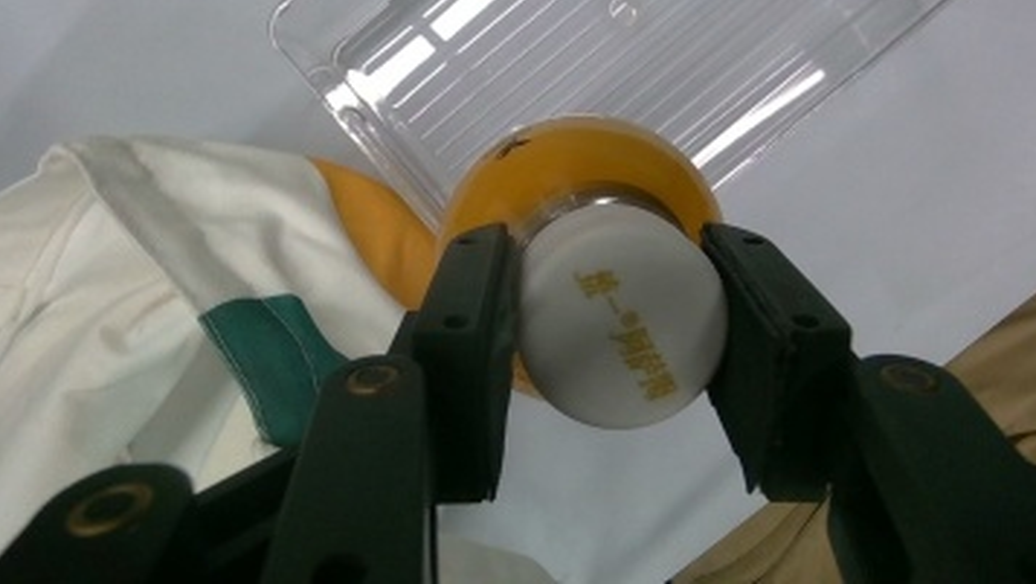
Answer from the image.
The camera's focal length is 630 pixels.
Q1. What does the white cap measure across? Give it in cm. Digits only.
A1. 2.9

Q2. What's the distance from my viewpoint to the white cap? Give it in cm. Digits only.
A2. 8.7

